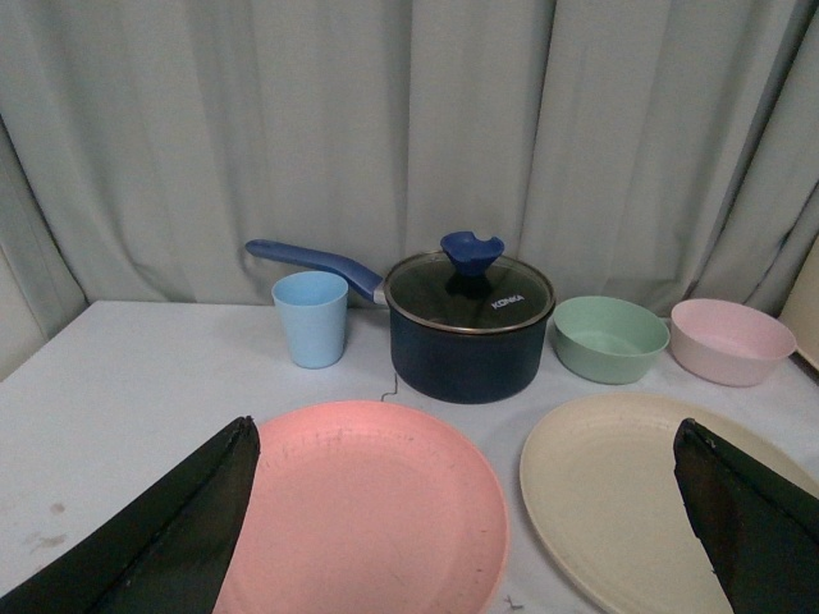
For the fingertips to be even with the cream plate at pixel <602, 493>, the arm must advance 19.9 cm.
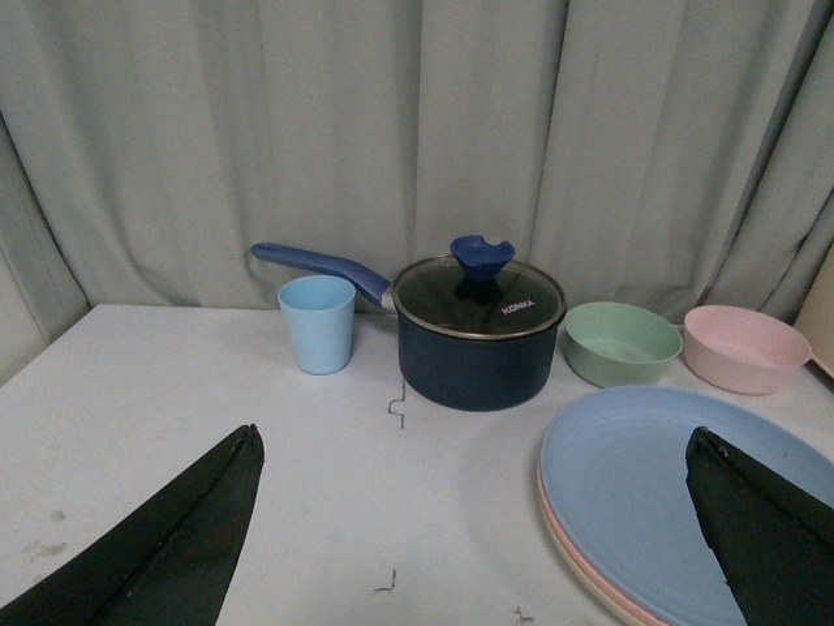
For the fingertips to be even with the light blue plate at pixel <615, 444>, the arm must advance 25.7 cm.
